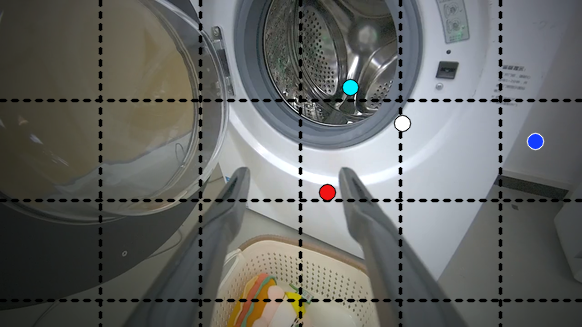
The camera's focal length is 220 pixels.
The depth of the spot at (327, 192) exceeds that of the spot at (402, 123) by 13.9 centimetres.
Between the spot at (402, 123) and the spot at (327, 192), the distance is 21.2 centimetres.
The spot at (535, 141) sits 63.6 centimetres from the camera.
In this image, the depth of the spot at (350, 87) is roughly 73.9 centimetres.
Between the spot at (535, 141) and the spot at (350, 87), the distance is 57.3 centimetres.
